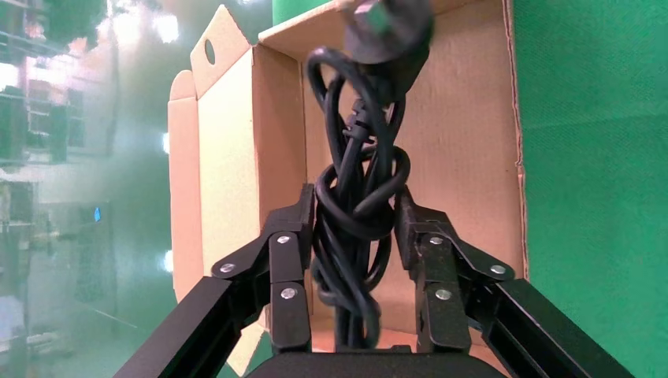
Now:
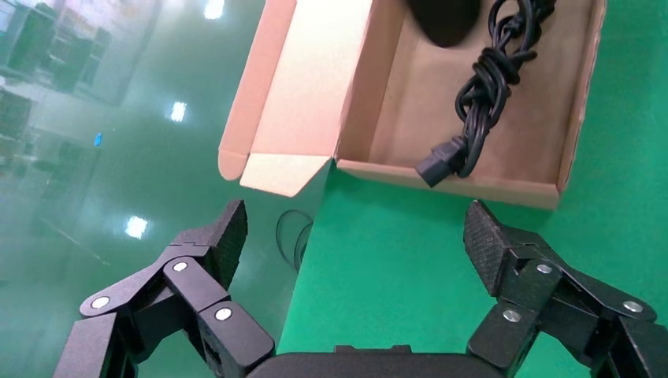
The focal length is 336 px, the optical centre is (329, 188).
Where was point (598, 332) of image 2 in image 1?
on the gripper
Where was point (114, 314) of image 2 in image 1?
on the gripper
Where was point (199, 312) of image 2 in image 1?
on the gripper
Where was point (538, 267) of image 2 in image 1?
on the gripper
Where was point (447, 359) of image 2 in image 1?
on the gripper
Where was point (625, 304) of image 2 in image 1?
on the gripper
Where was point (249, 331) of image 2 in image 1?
on the gripper
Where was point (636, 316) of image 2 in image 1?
on the gripper
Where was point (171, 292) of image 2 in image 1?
on the gripper
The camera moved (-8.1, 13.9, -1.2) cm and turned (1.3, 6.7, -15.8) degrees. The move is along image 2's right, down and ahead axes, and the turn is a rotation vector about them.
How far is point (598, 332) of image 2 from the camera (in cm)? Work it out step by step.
In image 1: it moves with the camera, so can't triangulate
Estimated depth ≈ 9.6 cm
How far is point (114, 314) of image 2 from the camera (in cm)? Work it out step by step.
In image 1: it moves with the camera, so can't triangulate
Estimated depth ≈ 8.7 cm
